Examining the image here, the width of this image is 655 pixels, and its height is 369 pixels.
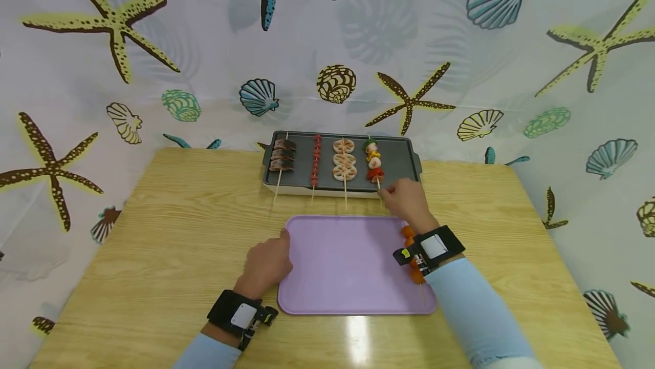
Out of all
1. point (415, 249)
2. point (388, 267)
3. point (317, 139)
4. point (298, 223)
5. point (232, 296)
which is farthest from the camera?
point (317, 139)

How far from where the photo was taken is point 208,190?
62.8 centimetres

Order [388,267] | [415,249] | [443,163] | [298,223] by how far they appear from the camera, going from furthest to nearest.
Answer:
1. [443,163]
2. [298,223]
3. [388,267]
4. [415,249]

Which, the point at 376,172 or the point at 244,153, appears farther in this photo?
the point at 244,153

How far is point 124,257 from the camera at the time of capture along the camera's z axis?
51.9 cm

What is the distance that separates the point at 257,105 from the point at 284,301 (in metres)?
0.46

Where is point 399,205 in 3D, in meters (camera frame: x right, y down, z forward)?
(0.135, 0.043, 0.471)

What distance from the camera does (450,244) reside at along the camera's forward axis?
15.66 inches

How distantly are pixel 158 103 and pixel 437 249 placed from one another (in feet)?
2.15

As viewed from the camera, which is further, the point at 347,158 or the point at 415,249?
the point at 347,158

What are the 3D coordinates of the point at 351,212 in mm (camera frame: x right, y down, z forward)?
(62, 74, 609)

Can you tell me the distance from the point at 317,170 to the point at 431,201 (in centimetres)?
30.5

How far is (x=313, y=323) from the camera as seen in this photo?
464mm

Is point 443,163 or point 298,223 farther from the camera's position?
point 443,163

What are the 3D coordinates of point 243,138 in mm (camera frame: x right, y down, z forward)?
(-220, -135, 688)

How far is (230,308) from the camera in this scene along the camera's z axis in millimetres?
378

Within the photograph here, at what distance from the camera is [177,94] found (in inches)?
21.74

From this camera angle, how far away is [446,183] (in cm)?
68.0

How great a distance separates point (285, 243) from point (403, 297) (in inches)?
9.95

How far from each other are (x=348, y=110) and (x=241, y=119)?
26.4cm

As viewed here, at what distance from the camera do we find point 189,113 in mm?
595

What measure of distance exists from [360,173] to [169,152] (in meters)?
0.52

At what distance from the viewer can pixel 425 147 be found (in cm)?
69.7
